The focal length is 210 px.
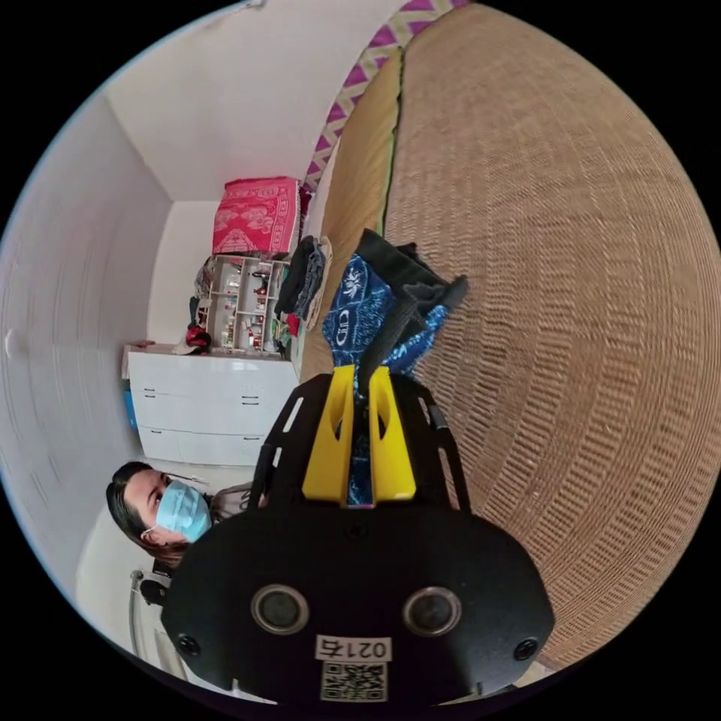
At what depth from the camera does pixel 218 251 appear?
2304 millimetres

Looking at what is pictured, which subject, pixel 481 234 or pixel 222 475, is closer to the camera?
pixel 481 234

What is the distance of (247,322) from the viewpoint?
3056mm

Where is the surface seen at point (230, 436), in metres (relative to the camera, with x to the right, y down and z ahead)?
(-2.026, 1.044, 2.750)

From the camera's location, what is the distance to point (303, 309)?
124.6 centimetres

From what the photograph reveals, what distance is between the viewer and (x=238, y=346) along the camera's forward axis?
3.060 m

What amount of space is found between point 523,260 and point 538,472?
0.217 m

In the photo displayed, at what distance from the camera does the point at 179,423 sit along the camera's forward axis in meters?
2.361

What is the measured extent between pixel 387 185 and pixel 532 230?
407 millimetres

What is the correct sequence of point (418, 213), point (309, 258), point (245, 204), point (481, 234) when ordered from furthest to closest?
point (245, 204) > point (309, 258) > point (418, 213) > point (481, 234)

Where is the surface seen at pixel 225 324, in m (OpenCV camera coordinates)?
(-2.201, -0.695, 2.911)

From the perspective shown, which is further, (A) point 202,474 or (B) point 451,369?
(A) point 202,474

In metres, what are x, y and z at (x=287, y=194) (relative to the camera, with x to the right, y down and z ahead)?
(-1.042, -2.350, 2.195)

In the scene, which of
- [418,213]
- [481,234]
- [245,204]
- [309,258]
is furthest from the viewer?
[245,204]

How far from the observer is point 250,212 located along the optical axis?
221.1 cm

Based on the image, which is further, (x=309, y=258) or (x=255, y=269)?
(x=255, y=269)

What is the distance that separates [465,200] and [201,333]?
3.439m

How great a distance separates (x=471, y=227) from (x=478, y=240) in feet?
0.082

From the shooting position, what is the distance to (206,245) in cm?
250.6

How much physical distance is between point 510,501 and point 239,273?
12.114 ft

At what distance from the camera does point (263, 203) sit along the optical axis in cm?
219.8

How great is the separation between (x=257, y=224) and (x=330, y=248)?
2.298m

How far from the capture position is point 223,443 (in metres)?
2.729
